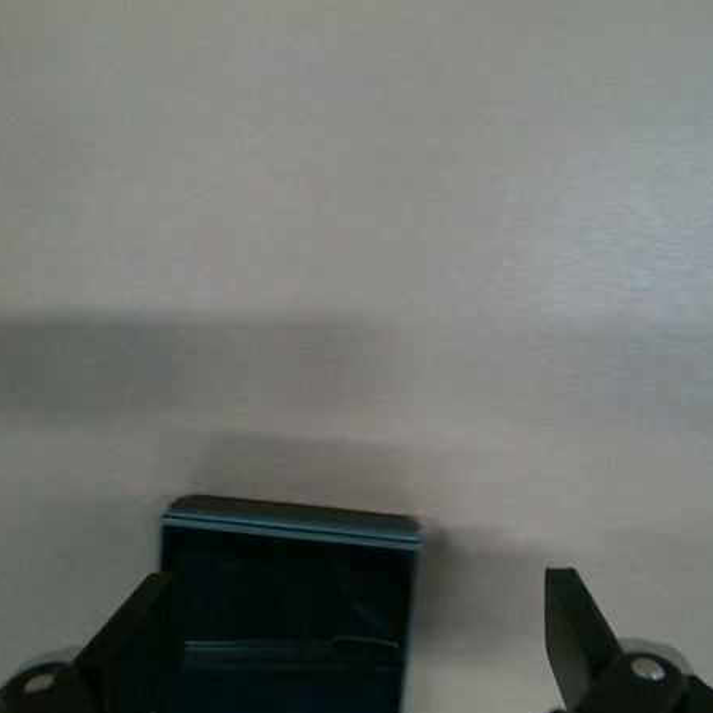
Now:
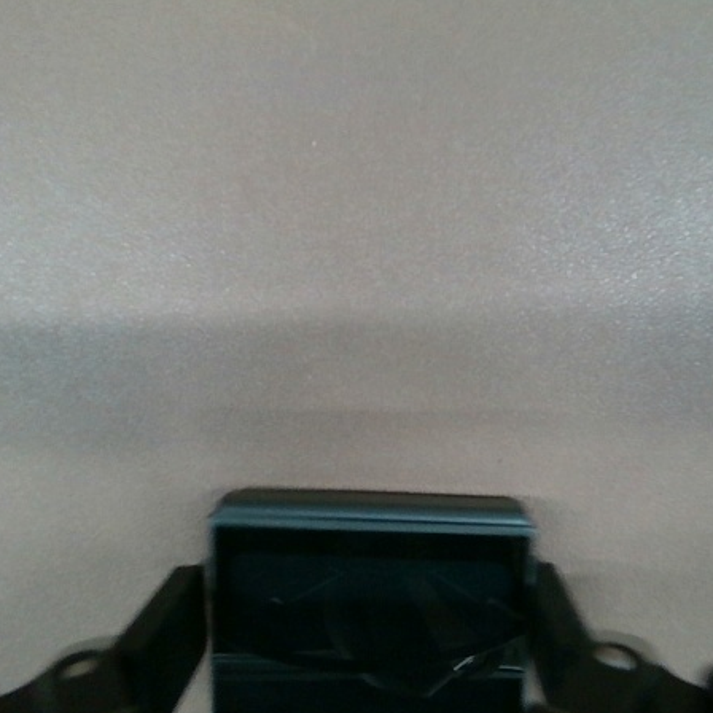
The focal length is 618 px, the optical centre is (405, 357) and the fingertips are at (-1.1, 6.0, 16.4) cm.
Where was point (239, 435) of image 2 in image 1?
[194, 438]
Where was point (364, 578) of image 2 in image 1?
[283, 571]
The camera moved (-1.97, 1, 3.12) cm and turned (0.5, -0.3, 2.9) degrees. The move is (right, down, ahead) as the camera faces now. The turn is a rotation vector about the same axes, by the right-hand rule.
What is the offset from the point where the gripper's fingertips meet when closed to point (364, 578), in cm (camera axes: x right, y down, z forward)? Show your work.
Same point in image 1: (283, 571)
Lens distortion: small
With the camera's turn undone = (283, 571) rotated by (-0.5, 0.3, -2.9) degrees = (297, 583)
Parallax in x = 297 - 364 = -67 px
Pixels from centre = 297 - 405 = -108 px
Depth = (focal length · move right - pixels from centre · move ahead) / parallax = (618 · (-1.97) - (-108) · 3.12) / (-67) = (-1217.46 - (-336.96)) / (-67) = -880.5 / (-67) = 13.1 cm
Right of the camera = (x - centre x) · depth / focal length = (364 - 405) · 13.1 / 618 = -0.9 cm
Down from the camera = (y - centre y) · depth / focal length = (578 - 357) · 13.1 / 618 = 4.7 cm
Offset = (right, down, depth) - fingertips = (-0.9, 4.7, 13.1) - (-1.1, 6.0, 16.4) = (0.2, -1.3, -3.3) cm
Would the fingertips close on that exact spot? maybe
